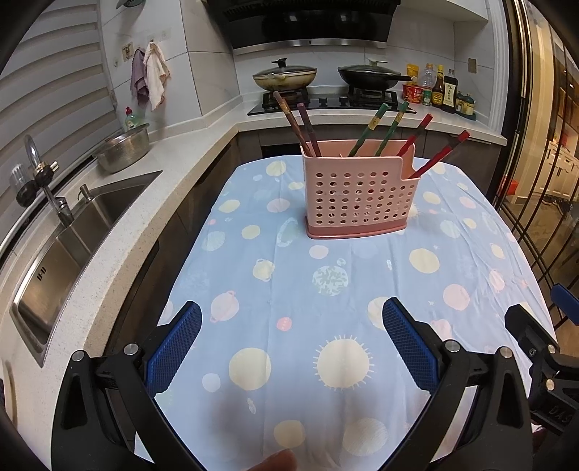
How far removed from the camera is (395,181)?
294 mm

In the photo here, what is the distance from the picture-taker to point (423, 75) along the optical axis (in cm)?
92.7

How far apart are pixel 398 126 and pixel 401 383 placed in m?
0.880

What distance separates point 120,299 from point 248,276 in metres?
0.221

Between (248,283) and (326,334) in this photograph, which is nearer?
(326,334)

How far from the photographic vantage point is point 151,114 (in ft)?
2.456

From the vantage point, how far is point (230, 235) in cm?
39.0

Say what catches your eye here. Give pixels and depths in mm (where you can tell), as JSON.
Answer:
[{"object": "blue cloth", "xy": [326, 290], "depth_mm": 296}, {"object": "pink perforated utensil holder", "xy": [360, 192], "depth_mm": 306}, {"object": "steel sink", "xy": [72, 232]}, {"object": "metal bowl", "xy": [125, 152], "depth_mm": 617}]

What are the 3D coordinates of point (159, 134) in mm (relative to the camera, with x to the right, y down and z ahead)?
(-594, -458, 813)

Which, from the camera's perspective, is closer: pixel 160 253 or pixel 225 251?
pixel 225 251

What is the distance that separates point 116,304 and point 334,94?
134.6 centimetres

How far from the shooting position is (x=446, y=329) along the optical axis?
0.223 m

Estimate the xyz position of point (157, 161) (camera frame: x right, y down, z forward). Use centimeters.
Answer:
(-43.4, -24.2, 61.0)

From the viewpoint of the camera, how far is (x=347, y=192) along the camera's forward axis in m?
0.308

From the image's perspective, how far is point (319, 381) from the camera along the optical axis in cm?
20.8

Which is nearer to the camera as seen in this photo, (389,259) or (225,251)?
(389,259)

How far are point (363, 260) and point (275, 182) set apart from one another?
285mm

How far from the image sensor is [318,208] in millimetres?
333
